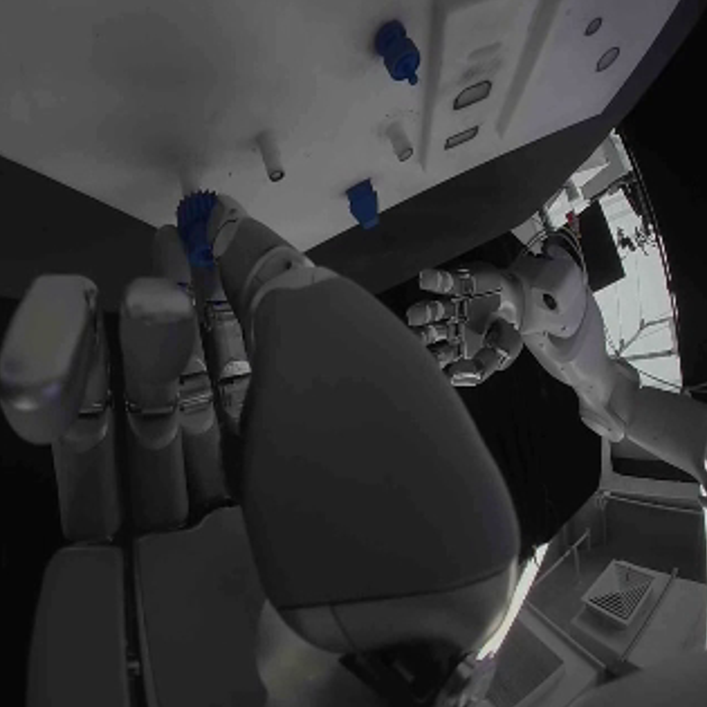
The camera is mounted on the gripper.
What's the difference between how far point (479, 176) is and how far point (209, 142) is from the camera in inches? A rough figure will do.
7
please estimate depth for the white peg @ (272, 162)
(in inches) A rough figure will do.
5
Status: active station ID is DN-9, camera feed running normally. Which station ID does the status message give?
The active station ID is DN-9.
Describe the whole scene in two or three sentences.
A robot hand in the foreground holds a blue toothed part against a pale panel that has pegs, slots and other blue pieces on it. A second robot hand and its arm are visible to the right. The background is mostly dark, with a bright area at the right and a light-coloured basket near the bottom right.
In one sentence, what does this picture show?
It shows a robot hand gripping a blue toothed part at a pale panel with pegs, while another robot hand is open nearby.
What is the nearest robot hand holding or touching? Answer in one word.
Gear
